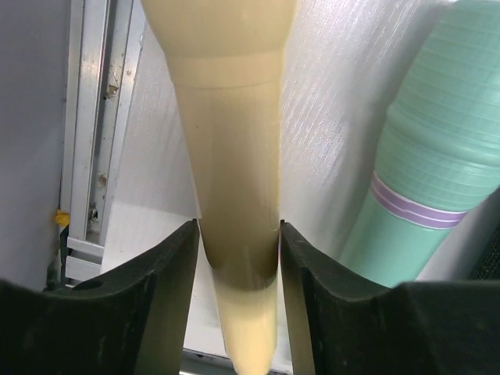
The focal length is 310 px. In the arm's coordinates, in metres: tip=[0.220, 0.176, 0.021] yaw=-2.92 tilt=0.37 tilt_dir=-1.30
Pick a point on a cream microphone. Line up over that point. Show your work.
Cream microphone: at (235, 156)
Going straight down, the gripper lands at: (238, 229)
Offset right in the picture ≈ 0.001 m
Offset up in the picture ≈ 0.049 m
Picture right, in the arm's axes = (cos(yaw), sin(yaw)) = (cos(-2.92), sin(-2.92)) = (-0.976, -0.220)
Picture up, in the arm's axes = (-sin(yaw), cos(yaw)) = (0.220, -0.976)
Move = offset right * picture right + offset up * picture up = 0.001 * (-0.976, -0.220) + 0.049 * (0.220, -0.976) = (0.010, -0.048) m
New position = tip + move = (0.220, 0.176) + (0.010, -0.048) = (0.230, 0.128) m
Distance to move = sqrt(0.010^2 + (-0.048)^2) = 0.049 m
Lined up before moving (within 0.02 m)? 0.049 >= 0.02, so no
